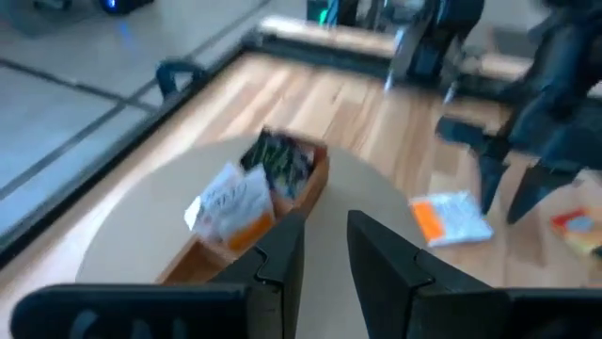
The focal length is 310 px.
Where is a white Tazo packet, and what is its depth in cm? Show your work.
Position in the image: (232, 202)
Opposite edges: (188, 224), (266, 180)
Size in pixels = √((266 - 188)² + (224 - 180)²) = 90 px
Physical size ≈ 8.4 cm
Distance = focal length × physical size / size in pixels = 310 × 8.4 / 90 = 28.9 cm
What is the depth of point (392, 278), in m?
0.07
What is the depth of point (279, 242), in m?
0.08
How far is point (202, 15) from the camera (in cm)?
298.0
